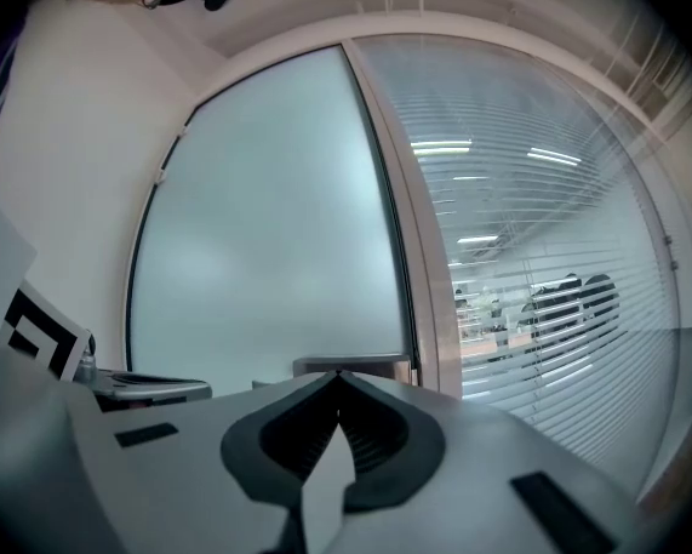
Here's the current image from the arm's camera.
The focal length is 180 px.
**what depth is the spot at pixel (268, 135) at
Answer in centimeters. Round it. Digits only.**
41

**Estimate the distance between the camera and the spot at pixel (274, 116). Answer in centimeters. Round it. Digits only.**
43

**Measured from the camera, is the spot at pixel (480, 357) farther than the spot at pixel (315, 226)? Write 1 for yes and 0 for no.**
0

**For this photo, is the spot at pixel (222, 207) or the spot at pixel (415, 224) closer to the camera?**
spot at pixel (415, 224)

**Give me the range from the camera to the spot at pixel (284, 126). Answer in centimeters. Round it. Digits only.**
40

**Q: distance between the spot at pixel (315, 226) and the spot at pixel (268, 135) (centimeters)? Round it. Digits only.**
35

